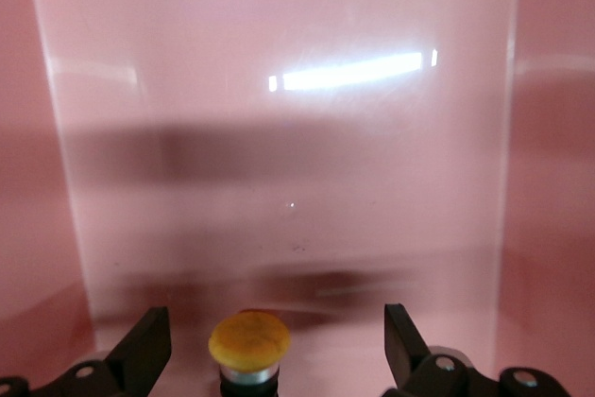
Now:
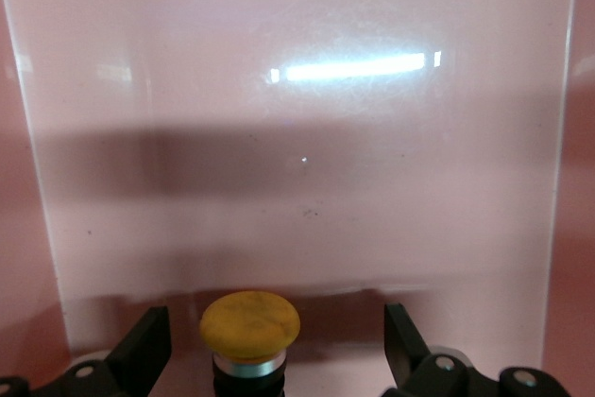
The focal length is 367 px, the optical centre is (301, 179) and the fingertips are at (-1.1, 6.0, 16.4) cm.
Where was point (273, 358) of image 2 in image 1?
[269, 367]
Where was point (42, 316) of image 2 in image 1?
[68, 292]
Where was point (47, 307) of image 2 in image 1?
[73, 284]
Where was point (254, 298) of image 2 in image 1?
[253, 319]
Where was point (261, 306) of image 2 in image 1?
[258, 326]
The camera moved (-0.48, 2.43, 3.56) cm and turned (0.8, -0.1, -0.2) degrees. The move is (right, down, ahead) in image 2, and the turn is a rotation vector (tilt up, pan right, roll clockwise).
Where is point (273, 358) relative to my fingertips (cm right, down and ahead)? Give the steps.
In image 1: (269, 367)
Lens distortion: small, but there's too little parallax to triangulate reliably
Depth ~ 13.4 cm
Right of the camera = (x - centre x) * depth / focal length = (273 - 301) * 13.4 / 367 = -1.0 cm
Down from the camera = (y - centre y) * depth / focal length = (358 - 179) * 13.4 / 367 = 6.5 cm
Offset = (right, down, depth) - fingertips = (-1.0, 6.5, 13.4) - (-1.1, 6.0, 16.4) = (0.1, 0.5, -3.0) cm
Between the fingers? maybe
